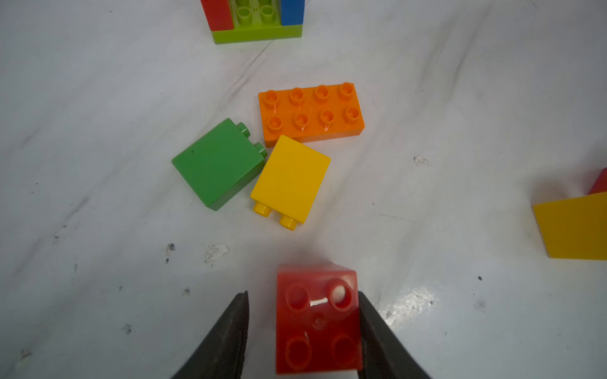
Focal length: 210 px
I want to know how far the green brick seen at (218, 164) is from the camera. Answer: 11.3cm
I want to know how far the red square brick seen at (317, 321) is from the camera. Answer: 7.9cm
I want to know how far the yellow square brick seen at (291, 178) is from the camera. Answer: 11.4cm
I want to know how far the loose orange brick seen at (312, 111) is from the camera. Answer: 13.2cm
